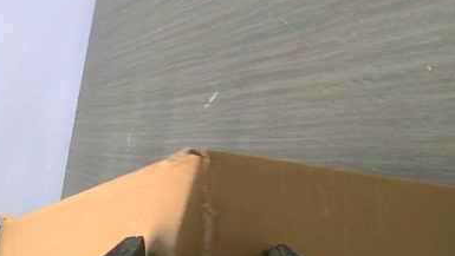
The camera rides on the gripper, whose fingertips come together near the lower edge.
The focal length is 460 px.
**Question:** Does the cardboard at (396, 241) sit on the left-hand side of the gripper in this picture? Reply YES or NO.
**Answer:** NO

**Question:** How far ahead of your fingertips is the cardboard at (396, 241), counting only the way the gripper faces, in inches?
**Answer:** Still 1.1 inches.

